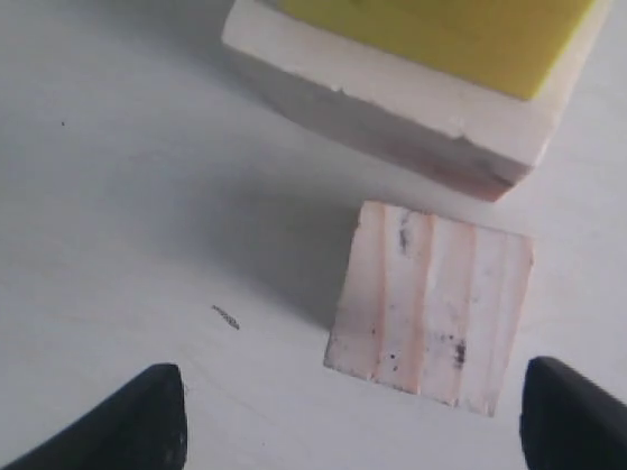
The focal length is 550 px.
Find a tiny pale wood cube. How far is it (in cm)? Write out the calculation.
Position in the image: (432, 296)
Opposite edges: (343, 287), (516, 328)
Span in pixels = sqrt((516 - 343)^2 + (328 - 287)^2) = 178 px
True span ≈ 4.9 cm
Depth = focal length * true span / span in pixels = 550 * 4.9 / 178 = 15.1 cm
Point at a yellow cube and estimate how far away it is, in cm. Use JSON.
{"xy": [501, 45], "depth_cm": 10.0}
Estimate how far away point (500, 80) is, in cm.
11.5
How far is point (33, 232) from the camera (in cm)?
22.7
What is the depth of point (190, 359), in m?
0.216
